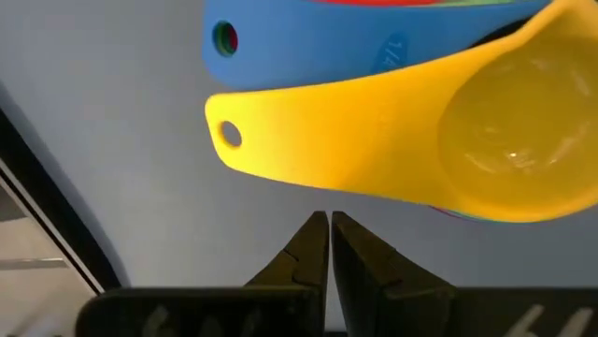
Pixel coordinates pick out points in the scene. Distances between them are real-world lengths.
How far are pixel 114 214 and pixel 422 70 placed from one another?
240 millimetres

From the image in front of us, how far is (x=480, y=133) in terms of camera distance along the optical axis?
0.281 ft

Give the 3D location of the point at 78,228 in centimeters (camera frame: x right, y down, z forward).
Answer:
(-18.0, 4.6, 24.1)

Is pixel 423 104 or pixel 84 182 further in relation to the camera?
pixel 84 182

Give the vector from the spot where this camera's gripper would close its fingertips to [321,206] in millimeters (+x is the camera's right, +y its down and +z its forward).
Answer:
(2, 3, 79)

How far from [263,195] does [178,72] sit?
86 millimetres

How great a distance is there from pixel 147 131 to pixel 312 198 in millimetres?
111

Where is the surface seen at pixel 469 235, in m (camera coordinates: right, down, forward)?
(0.099, 0.038, 0.178)

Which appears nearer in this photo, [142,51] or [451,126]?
[451,126]

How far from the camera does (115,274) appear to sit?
0.874 feet

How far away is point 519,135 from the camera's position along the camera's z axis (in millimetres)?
85

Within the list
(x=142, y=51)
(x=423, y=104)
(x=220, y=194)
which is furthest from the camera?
(x=220, y=194)

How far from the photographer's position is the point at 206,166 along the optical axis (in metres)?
0.19

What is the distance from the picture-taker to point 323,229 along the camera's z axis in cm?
8.8

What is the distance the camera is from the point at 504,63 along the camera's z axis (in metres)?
0.07

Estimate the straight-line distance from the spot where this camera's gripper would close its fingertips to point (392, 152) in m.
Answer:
0.04

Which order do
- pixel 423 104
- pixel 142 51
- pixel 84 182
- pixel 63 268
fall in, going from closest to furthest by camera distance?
1. pixel 423 104
2. pixel 142 51
3. pixel 84 182
4. pixel 63 268

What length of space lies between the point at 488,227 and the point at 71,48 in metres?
0.26

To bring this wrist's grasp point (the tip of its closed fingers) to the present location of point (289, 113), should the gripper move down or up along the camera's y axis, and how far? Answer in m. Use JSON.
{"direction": "up", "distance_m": 0.037}

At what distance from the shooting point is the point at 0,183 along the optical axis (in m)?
0.21

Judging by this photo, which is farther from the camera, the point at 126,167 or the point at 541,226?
the point at 126,167

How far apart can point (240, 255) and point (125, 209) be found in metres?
0.09

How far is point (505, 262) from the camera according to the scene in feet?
0.60

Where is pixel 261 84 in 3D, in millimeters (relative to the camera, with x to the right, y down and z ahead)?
(-13, -28, 96)

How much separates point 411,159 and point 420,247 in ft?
0.40

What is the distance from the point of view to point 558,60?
2.90 inches

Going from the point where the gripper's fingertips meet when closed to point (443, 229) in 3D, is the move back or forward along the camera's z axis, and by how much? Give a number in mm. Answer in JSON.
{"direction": "forward", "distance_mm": 70}
